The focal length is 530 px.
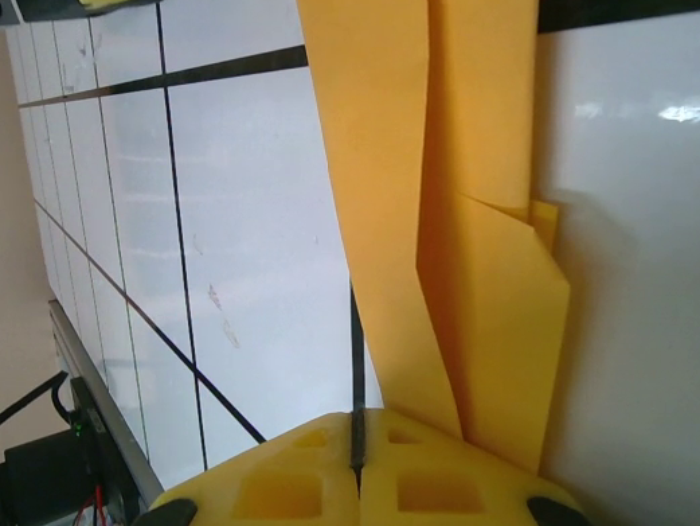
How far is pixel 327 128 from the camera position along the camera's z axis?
0.281 feet

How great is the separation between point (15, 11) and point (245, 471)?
112 millimetres

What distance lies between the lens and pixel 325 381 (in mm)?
116

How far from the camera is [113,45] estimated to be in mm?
206

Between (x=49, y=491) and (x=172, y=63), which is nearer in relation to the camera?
(x=172, y=63)

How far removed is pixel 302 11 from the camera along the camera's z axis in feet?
0.278

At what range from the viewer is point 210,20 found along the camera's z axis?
0.130 m

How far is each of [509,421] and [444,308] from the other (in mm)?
17

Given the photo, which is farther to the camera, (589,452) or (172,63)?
(172,63)

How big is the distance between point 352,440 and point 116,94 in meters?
0.194

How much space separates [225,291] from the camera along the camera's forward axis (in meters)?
0.155

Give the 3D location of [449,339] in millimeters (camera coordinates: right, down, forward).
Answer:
(14, 11, 77)

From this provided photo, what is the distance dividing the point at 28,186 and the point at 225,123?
58.2cm

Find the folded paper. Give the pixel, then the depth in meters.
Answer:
(457,120), 0.066 meters

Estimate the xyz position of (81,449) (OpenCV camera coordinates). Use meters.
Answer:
(-0.204, 0.142, 0.404)

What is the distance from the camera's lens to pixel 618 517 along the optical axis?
64 mm

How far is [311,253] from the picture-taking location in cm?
11.1
